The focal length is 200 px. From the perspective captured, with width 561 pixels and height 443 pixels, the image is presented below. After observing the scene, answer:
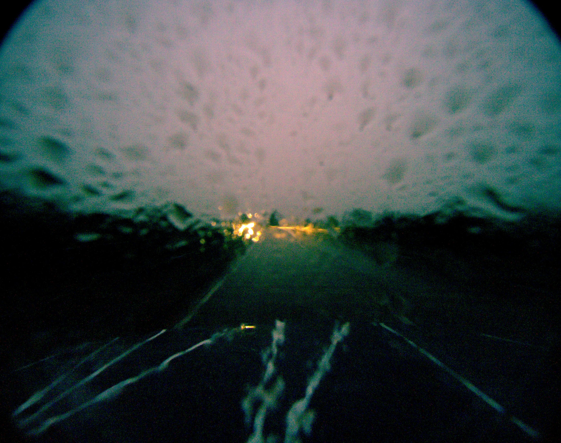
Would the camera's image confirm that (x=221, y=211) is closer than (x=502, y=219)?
Yes

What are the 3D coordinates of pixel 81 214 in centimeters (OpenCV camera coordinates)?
(-1846, -84, 1818)

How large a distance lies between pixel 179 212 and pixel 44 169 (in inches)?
1929

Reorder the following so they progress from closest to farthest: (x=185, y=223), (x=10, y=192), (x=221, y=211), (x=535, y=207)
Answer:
(x=221, y=211) → (x=10, y=192) → (x=535, y=207) → (x=185, y=223)

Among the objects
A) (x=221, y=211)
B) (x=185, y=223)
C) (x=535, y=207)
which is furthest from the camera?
(x=185, y=223)

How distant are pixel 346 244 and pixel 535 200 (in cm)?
2492

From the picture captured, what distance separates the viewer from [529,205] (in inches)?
879

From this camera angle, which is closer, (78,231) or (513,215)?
(78,231)

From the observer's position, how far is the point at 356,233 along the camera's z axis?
14722 mm

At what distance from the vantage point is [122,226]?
20.4 m

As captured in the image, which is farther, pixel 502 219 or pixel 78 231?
pixel 502 219

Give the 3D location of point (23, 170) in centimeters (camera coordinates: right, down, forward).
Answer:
(-2024, -417, 1545)

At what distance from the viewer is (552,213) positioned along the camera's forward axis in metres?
21.2

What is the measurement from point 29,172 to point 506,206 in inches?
1792

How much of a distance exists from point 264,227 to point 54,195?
22.3 metres

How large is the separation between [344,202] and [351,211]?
61.0 metres

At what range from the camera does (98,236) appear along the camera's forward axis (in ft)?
59.1

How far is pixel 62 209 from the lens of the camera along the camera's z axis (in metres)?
16.2

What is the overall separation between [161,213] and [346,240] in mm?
59179

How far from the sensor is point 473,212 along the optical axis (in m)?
26.7

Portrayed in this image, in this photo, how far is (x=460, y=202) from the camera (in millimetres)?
27884

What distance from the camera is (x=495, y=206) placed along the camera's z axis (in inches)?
922

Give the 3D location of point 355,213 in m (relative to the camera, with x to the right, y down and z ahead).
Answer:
(22.70, -3.05, 60.58)
